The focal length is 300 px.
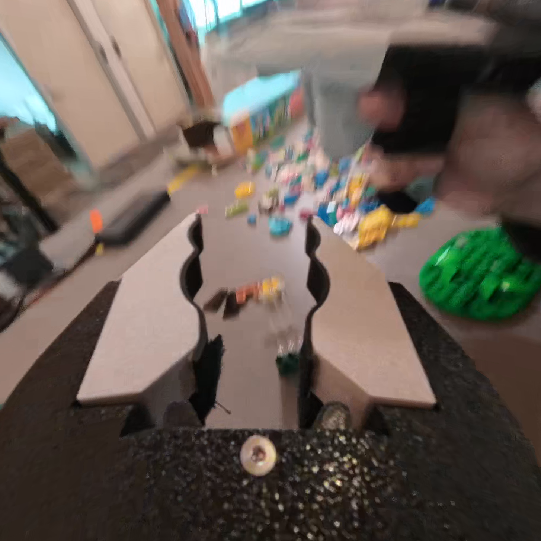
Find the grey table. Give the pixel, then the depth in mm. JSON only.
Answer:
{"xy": [245, 393], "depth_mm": 209}

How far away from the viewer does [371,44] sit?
0.104m

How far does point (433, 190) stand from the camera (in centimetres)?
19.5

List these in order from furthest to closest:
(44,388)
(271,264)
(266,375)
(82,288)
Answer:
(82,288) > (271,264) > (266,375) > (44,388)

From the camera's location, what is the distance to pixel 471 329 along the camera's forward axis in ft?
0.655

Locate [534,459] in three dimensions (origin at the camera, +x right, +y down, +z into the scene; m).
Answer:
(0.046, 0.033, 0.058)

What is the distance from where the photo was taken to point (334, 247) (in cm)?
11.0

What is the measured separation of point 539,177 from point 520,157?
1.8cm

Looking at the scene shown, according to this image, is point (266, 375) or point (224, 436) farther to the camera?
point (266, 375)

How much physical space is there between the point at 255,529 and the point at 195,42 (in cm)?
408.4

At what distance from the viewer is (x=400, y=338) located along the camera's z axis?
0.257ft

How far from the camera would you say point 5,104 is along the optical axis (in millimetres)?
2860

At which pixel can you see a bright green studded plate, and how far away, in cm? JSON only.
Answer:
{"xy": [477, 273], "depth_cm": 21.6}

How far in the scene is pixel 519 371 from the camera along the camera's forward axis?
17.6 centimetres

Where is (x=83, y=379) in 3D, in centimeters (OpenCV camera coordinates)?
(-4.1, 2.3, 6.5)

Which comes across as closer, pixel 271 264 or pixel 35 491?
pixel 35 491

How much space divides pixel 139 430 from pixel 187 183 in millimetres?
511

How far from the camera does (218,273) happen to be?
312 millimetres

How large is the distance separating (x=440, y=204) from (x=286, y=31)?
24.6 centimetres
